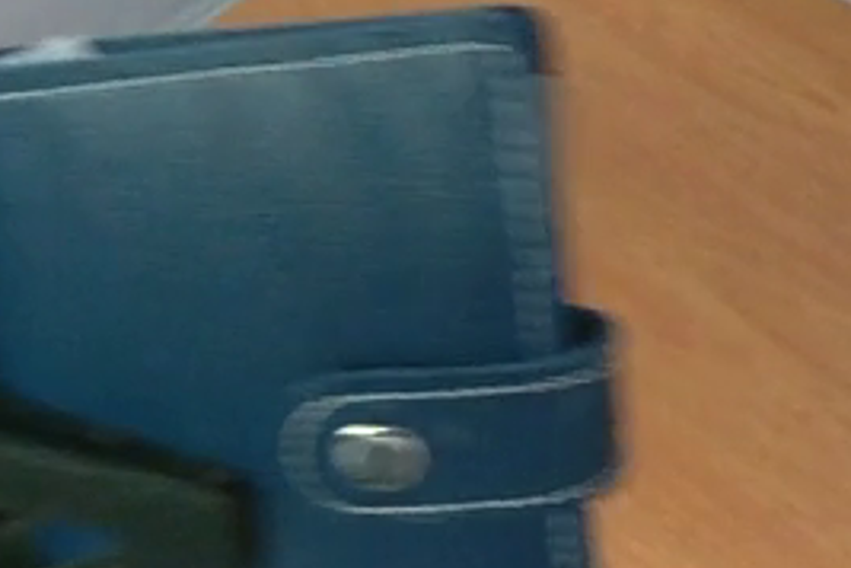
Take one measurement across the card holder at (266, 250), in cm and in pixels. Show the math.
Real size ≈ 7.0 cm
Edges: (70, 412), (614, 370)
Apparent size = √((614 - 70)² + (412 - 370)²) = 546 px
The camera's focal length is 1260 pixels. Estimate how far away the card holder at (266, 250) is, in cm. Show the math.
Distance = focal length · real size / apparent size = 1260 · 7.0 / 546 = 16.2 cm
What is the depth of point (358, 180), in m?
0.149
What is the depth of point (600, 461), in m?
0.159
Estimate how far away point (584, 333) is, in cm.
16.1
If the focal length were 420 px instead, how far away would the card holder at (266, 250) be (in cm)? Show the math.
Distance = focal length · real size / apparent size = 420 · 7.0 / 546 = 5.4 cm
